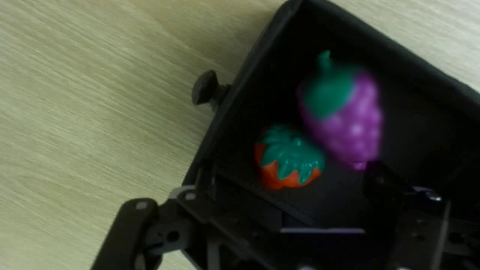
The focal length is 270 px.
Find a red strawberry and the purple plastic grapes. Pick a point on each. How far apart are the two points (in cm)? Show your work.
Red strawberry: pixel (289, 165), depth ≈ 16.8 cm
Purple plastic grapes: pixel (352, 122), depth ≈ 14.4 cm
Gap across the image ≈ 3.8 cm
Depth gap = 16.8 - 14.4 = 2.4 cm
Straight-line distance = √(gap across the image² + depth gap²) = √(3.8² + 2.4²) = 4.5 cm
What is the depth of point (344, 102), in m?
0.142
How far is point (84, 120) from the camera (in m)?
0.230
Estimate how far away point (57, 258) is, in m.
0.298
